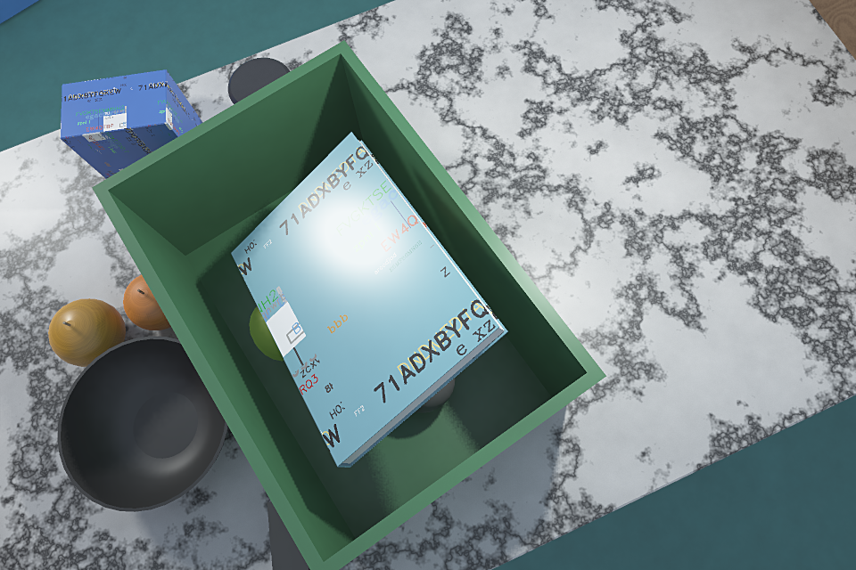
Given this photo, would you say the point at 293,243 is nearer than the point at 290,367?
No

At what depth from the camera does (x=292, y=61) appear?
780 mm

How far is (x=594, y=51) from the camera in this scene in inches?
30.27

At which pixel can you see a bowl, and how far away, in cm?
[139,426], 64.8 cm

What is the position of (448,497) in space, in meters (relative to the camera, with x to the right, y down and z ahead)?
(0.021, 0.210, 0.621)

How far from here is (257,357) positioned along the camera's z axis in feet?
2.19

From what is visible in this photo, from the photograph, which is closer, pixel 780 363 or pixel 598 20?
pixel 780 363

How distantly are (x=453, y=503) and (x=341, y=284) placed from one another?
255mm

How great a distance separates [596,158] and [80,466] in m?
0.63

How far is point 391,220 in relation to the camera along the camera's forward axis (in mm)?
518

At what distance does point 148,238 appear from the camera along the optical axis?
1.897 feet

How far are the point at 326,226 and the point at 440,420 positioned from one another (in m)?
0.23

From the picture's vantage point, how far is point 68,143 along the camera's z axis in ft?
1.93

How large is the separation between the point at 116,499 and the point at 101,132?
13.52 inches

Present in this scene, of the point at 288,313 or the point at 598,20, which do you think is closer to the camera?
the point at 288,313

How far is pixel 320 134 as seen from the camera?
2.187ft

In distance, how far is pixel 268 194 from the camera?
702 millimetres

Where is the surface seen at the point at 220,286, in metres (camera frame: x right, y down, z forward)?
(-0.228, 0.001, 0.692)
